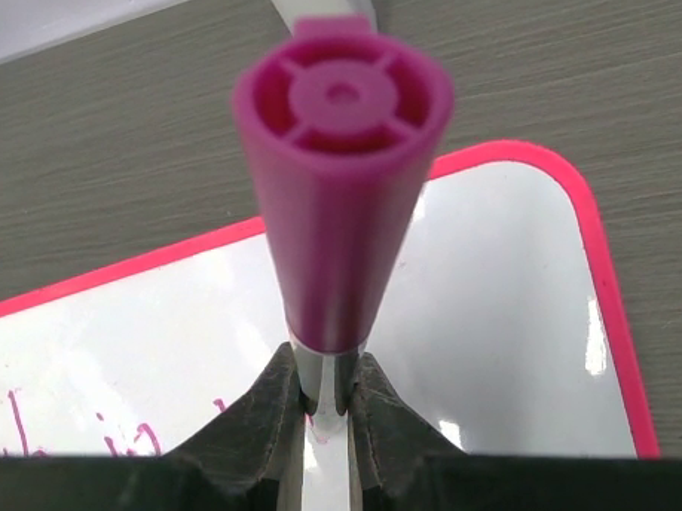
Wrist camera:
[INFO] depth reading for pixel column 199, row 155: 48 centimeters.
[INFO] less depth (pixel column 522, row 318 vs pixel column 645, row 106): Pixel column 522, row 318.
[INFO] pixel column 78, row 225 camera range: 50 centimeters.
